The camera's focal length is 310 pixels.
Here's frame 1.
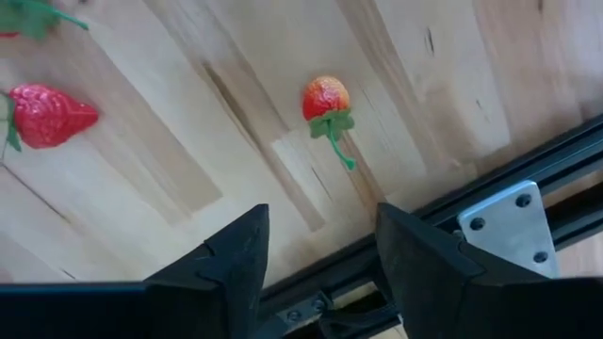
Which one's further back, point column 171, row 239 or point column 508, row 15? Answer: Point column 171, row 239
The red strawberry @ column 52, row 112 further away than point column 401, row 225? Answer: Yep
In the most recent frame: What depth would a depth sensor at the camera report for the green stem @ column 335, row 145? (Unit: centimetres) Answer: 18.5 cm
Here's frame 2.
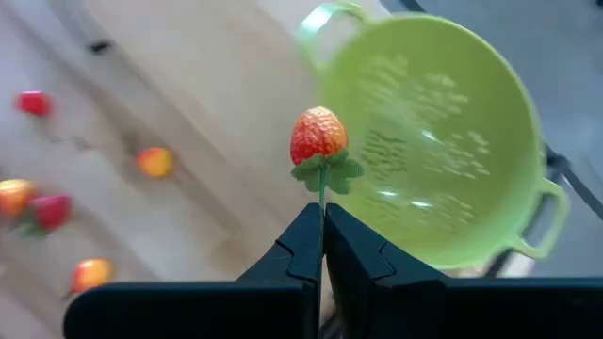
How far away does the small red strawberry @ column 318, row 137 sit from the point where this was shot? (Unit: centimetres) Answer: 11.3 cm
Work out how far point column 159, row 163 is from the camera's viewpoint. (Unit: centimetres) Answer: 32.2 cm
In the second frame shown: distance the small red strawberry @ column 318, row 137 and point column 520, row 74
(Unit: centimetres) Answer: 202.9 cm
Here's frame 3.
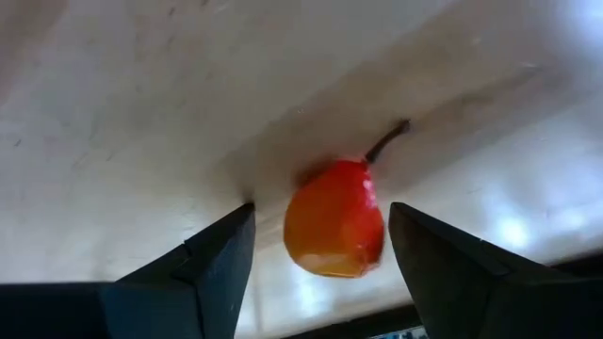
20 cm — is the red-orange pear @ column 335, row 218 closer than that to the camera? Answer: Yep
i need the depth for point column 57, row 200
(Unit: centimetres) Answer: 9.3 cm
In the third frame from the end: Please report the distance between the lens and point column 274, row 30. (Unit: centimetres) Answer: 15.8 cm
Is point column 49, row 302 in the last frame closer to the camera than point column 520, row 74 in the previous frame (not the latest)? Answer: Yep
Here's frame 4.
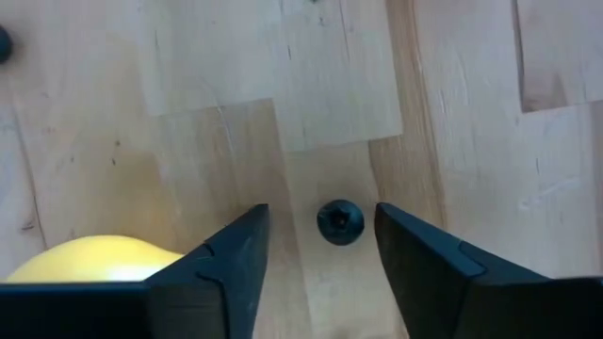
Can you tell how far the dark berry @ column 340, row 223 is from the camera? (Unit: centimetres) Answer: 10.7 cm
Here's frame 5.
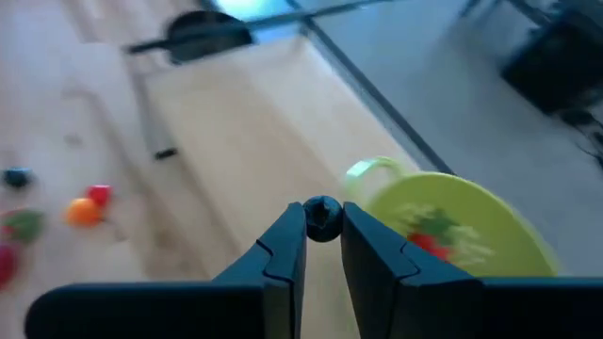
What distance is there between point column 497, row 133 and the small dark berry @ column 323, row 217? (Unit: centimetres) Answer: 226.6 cm
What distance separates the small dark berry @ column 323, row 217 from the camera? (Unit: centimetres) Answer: 10.3 cm
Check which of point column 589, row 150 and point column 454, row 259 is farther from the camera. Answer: Point column 589, row 150
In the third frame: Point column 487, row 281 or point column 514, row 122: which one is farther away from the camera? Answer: Point column 514, row 122
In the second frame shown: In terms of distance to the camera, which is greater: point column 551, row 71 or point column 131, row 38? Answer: Point column 551, row 71
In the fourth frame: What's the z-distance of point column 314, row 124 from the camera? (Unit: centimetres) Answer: 10.7 cm
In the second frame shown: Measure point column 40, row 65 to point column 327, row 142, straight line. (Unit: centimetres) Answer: 37.8 cm
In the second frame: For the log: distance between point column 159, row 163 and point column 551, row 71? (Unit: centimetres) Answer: 218.3 cm
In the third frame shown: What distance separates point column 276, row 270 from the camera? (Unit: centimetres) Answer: 16.9 cm
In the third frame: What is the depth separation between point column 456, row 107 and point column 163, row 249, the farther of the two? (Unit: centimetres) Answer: 4.6 cm
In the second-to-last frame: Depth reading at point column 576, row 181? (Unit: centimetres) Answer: 11.3 cm
